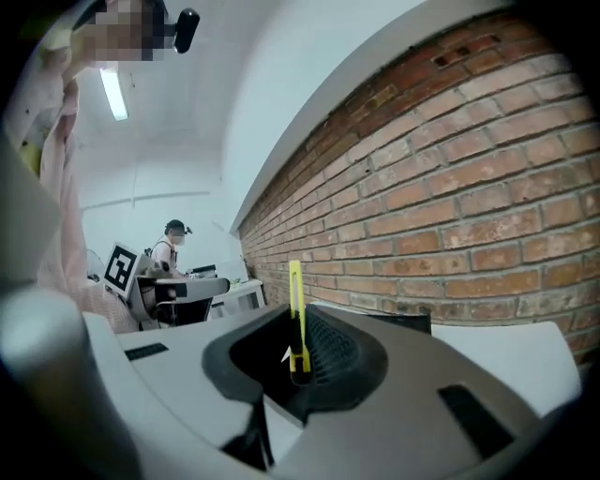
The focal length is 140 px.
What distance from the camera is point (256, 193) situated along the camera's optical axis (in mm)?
921

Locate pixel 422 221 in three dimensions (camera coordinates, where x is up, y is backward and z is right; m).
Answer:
(0.037, -0.267, 0.282)

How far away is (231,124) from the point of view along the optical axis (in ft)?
4.36

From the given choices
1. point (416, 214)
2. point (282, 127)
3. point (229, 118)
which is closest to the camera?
point (416, 214)

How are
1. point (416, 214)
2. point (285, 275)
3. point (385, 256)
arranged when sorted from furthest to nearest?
point (285, 275) → point (385, 256) → point (416, 214)

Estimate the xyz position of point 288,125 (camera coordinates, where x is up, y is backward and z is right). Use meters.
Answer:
(0.390, -0.411, -0.045)

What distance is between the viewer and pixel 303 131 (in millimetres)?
457

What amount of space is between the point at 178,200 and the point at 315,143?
2225 millimetres

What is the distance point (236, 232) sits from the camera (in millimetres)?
2001

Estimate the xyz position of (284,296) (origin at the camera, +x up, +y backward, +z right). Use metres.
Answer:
(-0.415, -0.933, -0.117)

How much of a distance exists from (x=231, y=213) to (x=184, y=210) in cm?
93.0

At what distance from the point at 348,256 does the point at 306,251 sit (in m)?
0.24

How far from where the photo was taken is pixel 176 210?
5.384 feet

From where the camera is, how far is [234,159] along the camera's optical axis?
1.16 m

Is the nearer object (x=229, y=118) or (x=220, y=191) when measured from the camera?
(x=229, y=118)

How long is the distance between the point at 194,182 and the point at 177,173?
13.13 inches

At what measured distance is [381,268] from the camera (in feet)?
1.21

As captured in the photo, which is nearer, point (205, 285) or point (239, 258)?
point (205, 285)

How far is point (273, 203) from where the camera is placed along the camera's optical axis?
906 mm

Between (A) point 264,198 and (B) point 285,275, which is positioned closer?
(B) point 285,275

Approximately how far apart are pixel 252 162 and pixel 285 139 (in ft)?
1.15

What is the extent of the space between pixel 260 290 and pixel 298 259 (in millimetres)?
760

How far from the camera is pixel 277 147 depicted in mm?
523
